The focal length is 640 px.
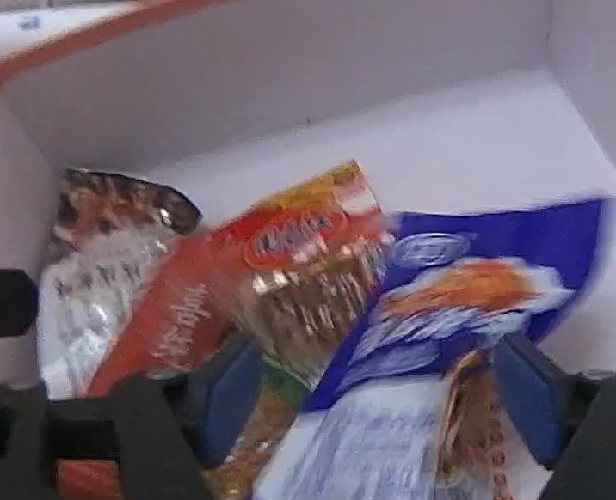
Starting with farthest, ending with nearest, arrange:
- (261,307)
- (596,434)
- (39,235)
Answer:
(39,235), (261,307), (596,434)

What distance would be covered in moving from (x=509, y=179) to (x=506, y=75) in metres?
0.08

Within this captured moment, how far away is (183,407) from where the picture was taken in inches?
3.81

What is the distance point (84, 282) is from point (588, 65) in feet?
0.94

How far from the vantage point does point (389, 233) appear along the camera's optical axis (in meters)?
0.33

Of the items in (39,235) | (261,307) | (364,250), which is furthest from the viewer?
(39,235)

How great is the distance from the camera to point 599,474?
2.59 inches

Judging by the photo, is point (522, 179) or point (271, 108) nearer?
point (522, 179)

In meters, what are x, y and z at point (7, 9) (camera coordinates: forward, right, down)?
(0.517, -0.285, -0.215)

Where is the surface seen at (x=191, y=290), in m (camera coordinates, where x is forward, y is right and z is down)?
(0.281, -0.052, 0.018)

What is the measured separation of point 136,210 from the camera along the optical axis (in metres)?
0.35

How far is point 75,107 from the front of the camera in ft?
1.17

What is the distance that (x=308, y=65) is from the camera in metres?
0.36

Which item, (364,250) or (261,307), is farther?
(364,250)

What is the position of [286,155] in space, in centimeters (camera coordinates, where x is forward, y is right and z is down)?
(38.8, -1.3, -5.8)

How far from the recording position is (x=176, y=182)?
39.6 centimetres

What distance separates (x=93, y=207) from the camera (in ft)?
1.20

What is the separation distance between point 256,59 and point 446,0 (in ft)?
0.37

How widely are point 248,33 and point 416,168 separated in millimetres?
123

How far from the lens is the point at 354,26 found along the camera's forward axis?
34.4cm

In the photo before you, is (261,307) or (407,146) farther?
(407,146)

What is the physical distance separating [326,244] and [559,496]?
26.7 centimetres

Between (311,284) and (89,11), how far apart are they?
0.984 feet
